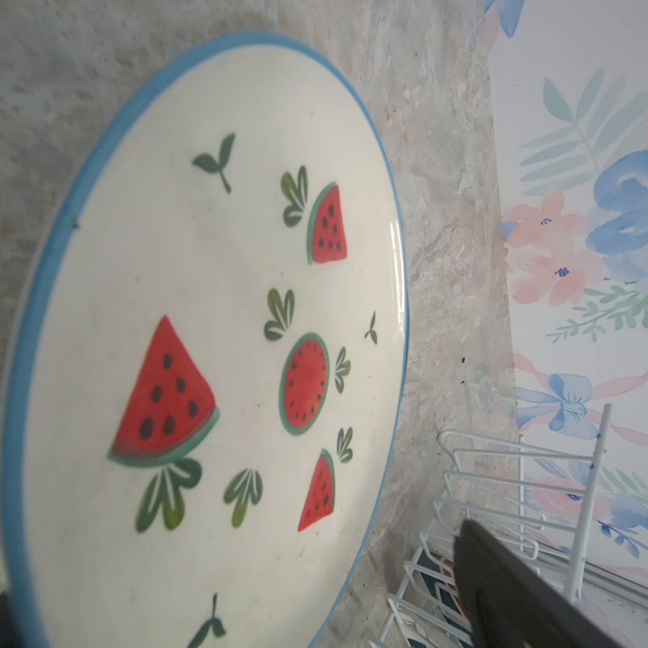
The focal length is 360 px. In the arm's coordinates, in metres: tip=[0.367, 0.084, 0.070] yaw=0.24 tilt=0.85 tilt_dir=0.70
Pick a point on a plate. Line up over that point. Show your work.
Plate: at (207, 358)
Spot straight below the gripper: (208, 495)
Offset right in the picture ~ 0.002 m
Offset up in the picture ~ 0.041 m
Picture right, in the arm's axes = (cos(yaw), sin(yaw)) = (cos(0.24), sin(0.24)) = (0.971, 0.238)
Picture up, in the arm's axes = (-sin(yaw), cos(yaw)) = (-0.238, 0.971)
Move = offset right * picture right + offset up * picture up = 0.002 * (0.971, 0.238) + 0.041 * (-0.238, 0.971) = (-0.008, 0.040) m
Target = tip + move = (0.367, 0.084) + (-0.008, 0.040) = (0.359, 0.124) m
Distance to move = sqrt((-0.008)**2 + 0.040**2) = 0.041 m
Lined up before moving (within 0.02 m)? 0.041 >= 0.02, so no
